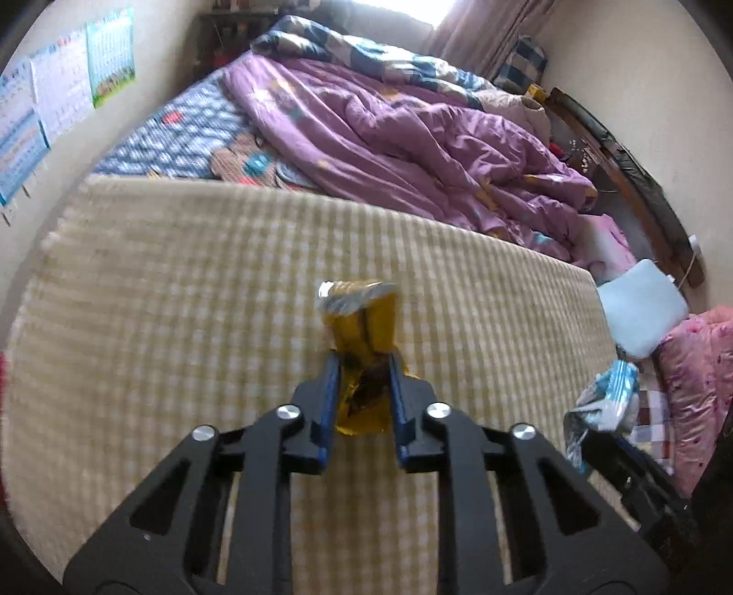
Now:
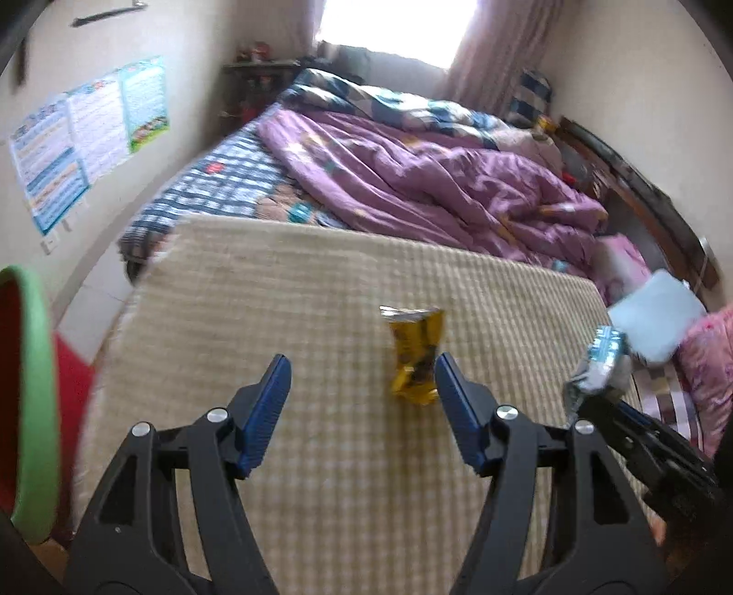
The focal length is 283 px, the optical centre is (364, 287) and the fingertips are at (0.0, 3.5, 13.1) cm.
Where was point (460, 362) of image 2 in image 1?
[418, 371]
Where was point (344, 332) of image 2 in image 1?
[265, 336]
